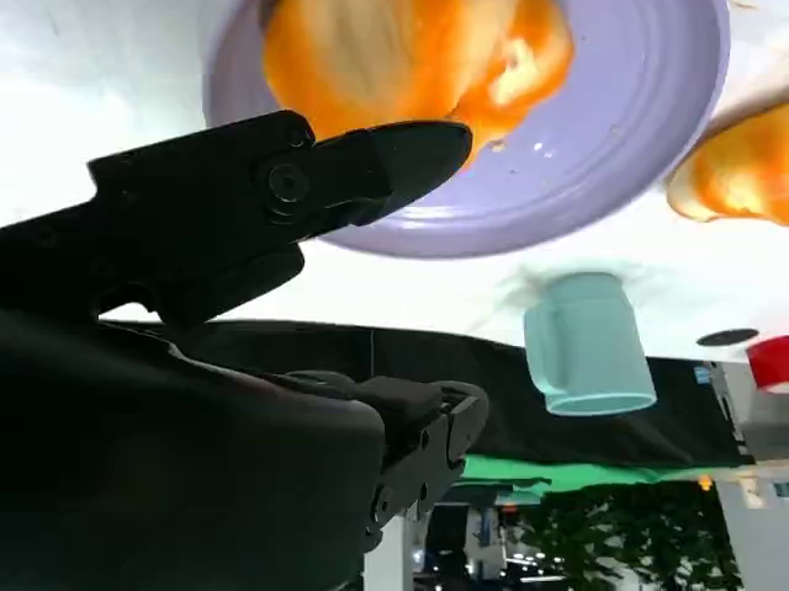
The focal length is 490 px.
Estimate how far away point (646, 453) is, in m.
0.856
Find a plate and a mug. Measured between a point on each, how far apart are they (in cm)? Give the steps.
Plate: pixel (631, 110), depth ≈ 20.6 cm
Mug: pixel (584, 351), depth ≈ 34.4 cm
Difference across the image ≈ 12.3 cm
Depth difference = 34.4 − 20.6 = 13.8 cm
Total distance = √(difference across the image² + depth difference²) = √(12.3² + 13.8²) = 18.5 cm
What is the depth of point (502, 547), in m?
4.668
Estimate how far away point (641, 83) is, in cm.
19.3
